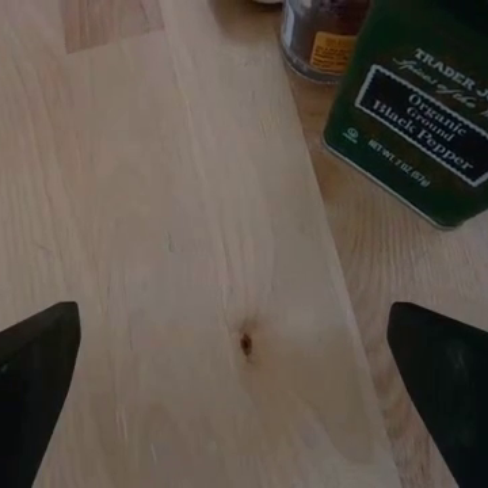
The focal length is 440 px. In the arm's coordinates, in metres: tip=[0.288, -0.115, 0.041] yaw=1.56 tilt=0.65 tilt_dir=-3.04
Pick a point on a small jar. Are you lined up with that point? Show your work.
Small jar: at (321, 26)
Spot straight below the gripper: (238, 340)
Offset right in the picture ≈ 0.030 m
Offset up in the picture ≈ 0.097 m
Picture right, in the arm's axes = (cos(yaw), sin(yaw)) = (cos(1.56), sin(1.56)) = (0.011, 1.000)
Picture up, in the arm's axes = (-sin(yaw), cos(yaw)) = (-1.000, 0.011)
Move = offset right · picture right + offset up · picture up = 0.030 · (0.011, 1.000) + 0.097 · (-1.000, 0.011) = (-0.097, 0.031) m
Goal = tip + move = (0.288, -0.115) + (-0.097, 0.031) = (0.191, -0.084) m
Length of the move = √((-0.097)² + 0.031²) = 0.102 m
Lined up (within 0.02 m)? 0.102 ≥ 0.02, so no
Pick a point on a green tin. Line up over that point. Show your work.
Green tin: at (479, 102)
Spot straight below the gripper: (238, 340)
Offset right in the picture ≈ 0.056 m
Offset up in the picture ≈ 0.049 m
Picture right, in the arm's axes = (cos(yaw), sin(yaw)) = (cos(1.56), sin(1.56)) = (0.011, 1.000)
Picture up, in the arm's axes = (-sin(yaw), cos(yaw)) = (-1.000, 0.011)
Move = offset right · picture right + offset up · picture up = 0.056 · (0.011, 1.000) + 0.049 · (-1.000, 0.011) = (-0.048, 0.057) m
Goal = tip + move = (0.288, -0.115) + (-0.048, 0.057) = (0.240, -0.058) m
Length of the move = √((-0.048)² + 0.057²) = 0.075 m
Already lined up (within 0.02 m)? 0.075 ≥ 0.02, so no
